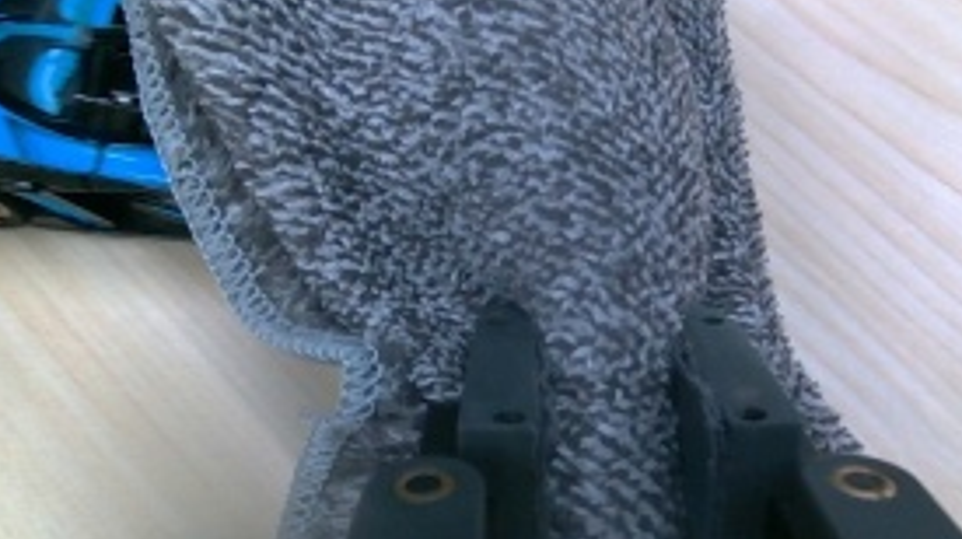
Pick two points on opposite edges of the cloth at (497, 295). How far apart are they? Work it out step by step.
Actual span ≈ 6.7 cm
Opposite edges: (295, 349), (762, 226)
Span in the image = √((762 − 295)² + (349 − 226)²) = 483 px
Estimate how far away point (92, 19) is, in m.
0.147
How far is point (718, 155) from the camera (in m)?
0.111
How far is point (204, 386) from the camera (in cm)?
15.0
